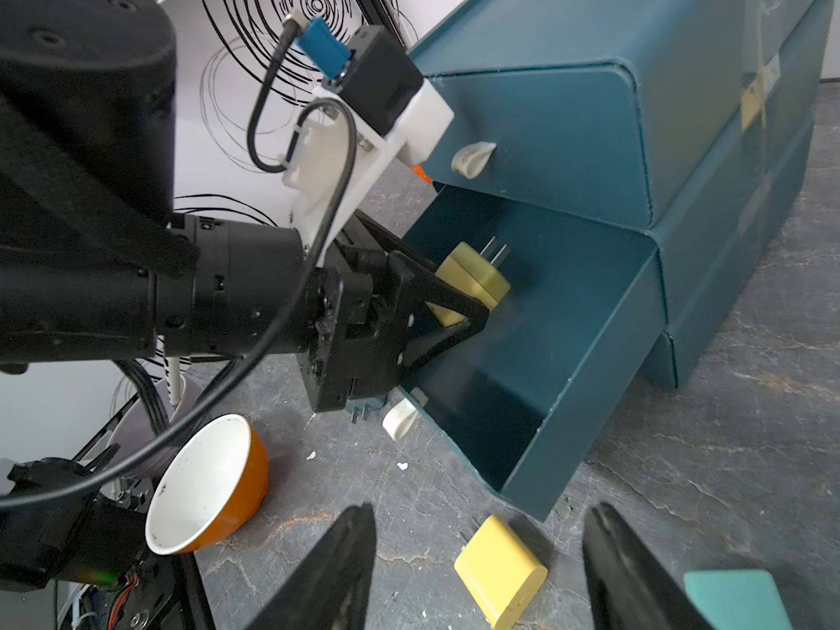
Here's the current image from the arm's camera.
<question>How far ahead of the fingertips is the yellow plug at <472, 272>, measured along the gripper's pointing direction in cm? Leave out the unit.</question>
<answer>16.6</answer>
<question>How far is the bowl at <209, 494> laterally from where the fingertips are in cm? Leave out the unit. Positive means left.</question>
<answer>27.6</answer>
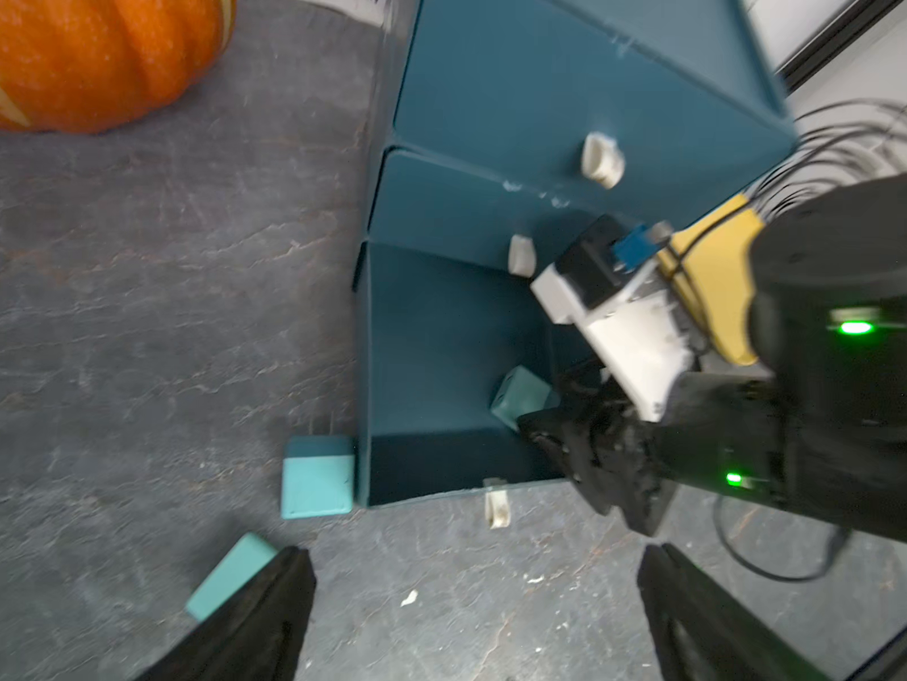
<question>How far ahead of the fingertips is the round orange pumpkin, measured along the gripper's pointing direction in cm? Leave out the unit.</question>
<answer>16.6</answer>
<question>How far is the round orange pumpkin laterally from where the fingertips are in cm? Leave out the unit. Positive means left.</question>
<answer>21.7</answer>
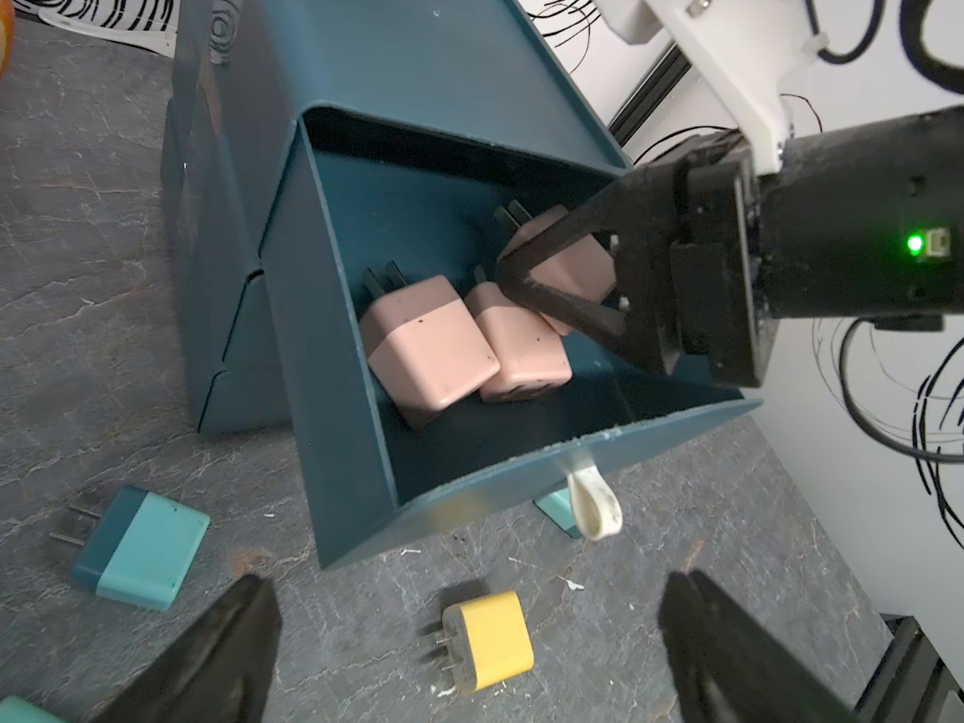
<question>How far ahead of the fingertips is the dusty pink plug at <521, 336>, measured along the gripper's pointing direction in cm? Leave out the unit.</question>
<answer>12.7</answer>
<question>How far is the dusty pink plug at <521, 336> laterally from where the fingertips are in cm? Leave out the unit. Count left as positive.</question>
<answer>-2.3</answer>
